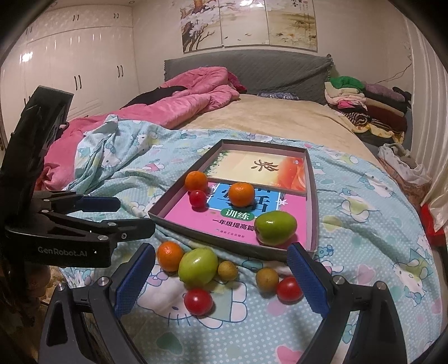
> Which item needs only a narrow doorway for the arm to carry it through, the green fruit at column 274, row 226 or the yellowish fruit at column 227, row 271?
the yellowish fruit
> Claim one: the yellowish fruit at column 227, row 271 is bigger than the green fruit at column 274, row 226. Claim two: the green fruit at column 274, row 226 is bigger than the yellowish fruit at column 227, row 271. Which claim is false, claim two or claim one?
claim one
